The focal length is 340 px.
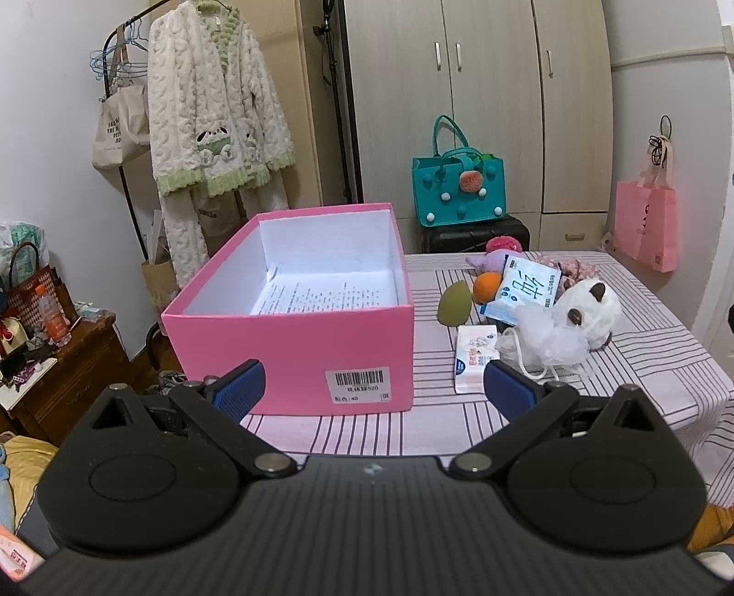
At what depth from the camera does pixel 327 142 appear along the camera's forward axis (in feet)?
4.28

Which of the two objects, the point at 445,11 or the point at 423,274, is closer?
the point at 423,274

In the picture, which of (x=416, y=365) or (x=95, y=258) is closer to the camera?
(x=416, y=365)

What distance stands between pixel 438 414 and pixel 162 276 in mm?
1268

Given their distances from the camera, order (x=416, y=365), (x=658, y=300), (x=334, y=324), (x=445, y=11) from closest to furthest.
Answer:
(x=334, y=324)
(x=416, y=365)
(x=658, y=300)
(x=445, y=11)

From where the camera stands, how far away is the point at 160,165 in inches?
27.87

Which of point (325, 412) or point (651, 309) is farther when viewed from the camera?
point (651, 309)

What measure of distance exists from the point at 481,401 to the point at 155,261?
1369 millimetres

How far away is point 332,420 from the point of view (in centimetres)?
28.2

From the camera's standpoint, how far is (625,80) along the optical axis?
2.866ft

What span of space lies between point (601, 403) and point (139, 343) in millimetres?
1622

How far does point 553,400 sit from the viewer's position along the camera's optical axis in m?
0.08

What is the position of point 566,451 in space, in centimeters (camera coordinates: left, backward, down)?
(-3.9, -5.4, 3.4)

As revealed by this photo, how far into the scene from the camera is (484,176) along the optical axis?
0.99 metres

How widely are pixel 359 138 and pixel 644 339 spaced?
1044 mm

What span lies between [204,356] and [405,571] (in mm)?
268

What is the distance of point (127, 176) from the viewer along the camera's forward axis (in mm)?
1113

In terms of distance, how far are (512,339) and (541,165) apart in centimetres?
108.0

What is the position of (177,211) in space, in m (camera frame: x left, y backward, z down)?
(0.535, -0.826, -0.200)

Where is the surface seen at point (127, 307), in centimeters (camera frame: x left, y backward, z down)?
(103.9, -119.4, 10.2)

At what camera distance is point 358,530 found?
0.132 feet

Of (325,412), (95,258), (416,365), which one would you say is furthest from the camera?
(95,258)

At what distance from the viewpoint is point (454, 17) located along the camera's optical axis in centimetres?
89.0
